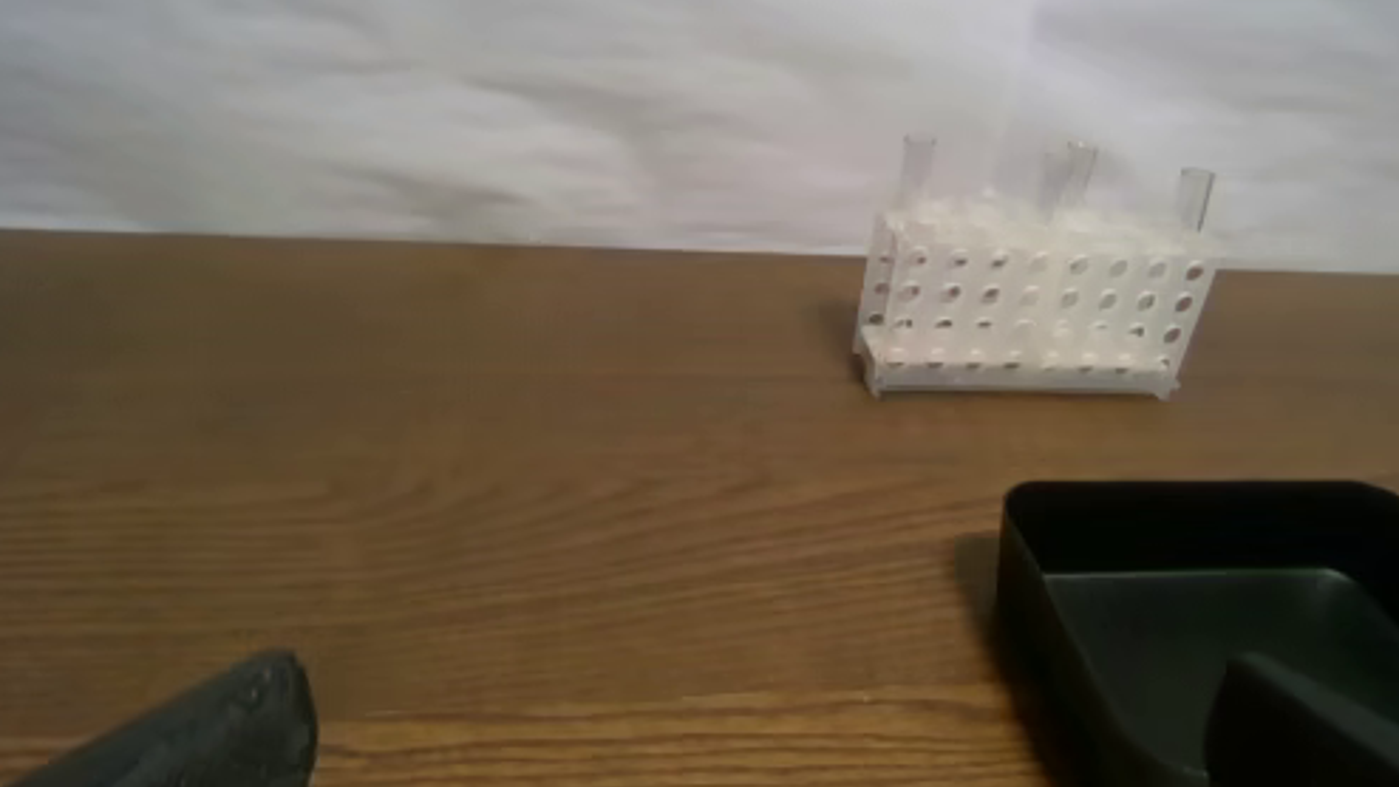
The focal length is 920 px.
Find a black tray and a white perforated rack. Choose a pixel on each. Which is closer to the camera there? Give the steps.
Black tray: pixel (1165, 576), depth ≈ 38.4 cm
White perforated rack: pixel (1029, 295), depth ≈ 47.8 cm
Depths: 38.4 < 47.8
Closer: black tray
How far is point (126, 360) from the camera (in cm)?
45.3
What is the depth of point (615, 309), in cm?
55.1
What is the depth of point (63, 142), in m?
0.55
